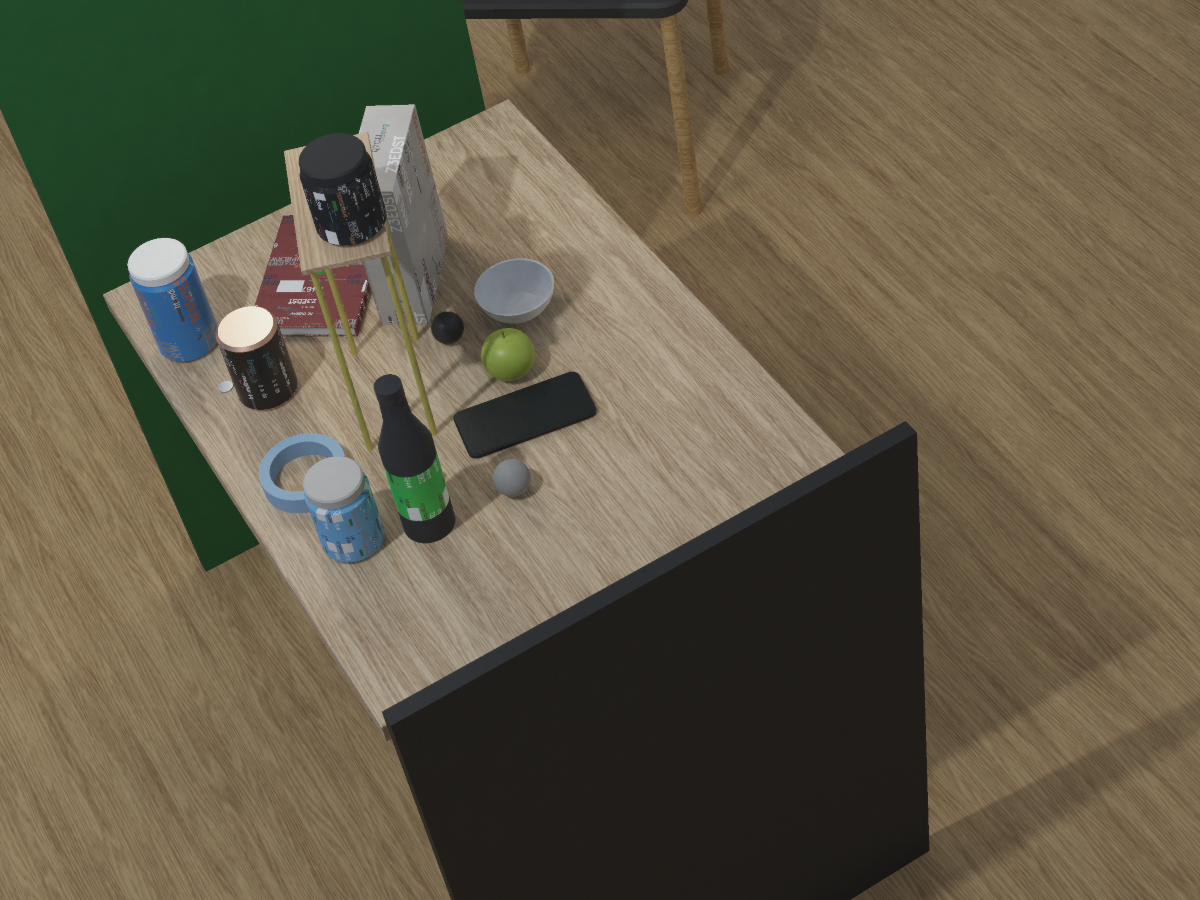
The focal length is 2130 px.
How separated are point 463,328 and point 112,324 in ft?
2.026

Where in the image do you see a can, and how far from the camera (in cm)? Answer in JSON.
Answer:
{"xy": [256, 358], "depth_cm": 249.0}

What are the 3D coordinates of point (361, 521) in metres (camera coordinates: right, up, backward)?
(-0.262, -0.078, -2.341)

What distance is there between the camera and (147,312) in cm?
257.3

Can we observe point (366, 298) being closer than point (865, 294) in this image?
Yes

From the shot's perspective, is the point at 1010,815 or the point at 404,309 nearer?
the point at 404,309

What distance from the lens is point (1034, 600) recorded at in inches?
121.83

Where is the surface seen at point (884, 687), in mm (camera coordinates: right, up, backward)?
(335, -280, -2513)

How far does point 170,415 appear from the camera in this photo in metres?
3.094

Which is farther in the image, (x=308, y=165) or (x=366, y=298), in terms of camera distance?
(x=366, y=298)

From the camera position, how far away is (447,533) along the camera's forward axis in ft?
7.853

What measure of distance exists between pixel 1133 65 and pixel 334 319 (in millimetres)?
1838

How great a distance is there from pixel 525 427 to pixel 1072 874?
3.189 feet

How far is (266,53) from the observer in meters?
2.787

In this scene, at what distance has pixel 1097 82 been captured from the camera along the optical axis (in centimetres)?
381.2

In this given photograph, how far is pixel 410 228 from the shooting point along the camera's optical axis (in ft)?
8.315

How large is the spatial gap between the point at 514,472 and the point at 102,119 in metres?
0.773

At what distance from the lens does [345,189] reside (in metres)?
2.203
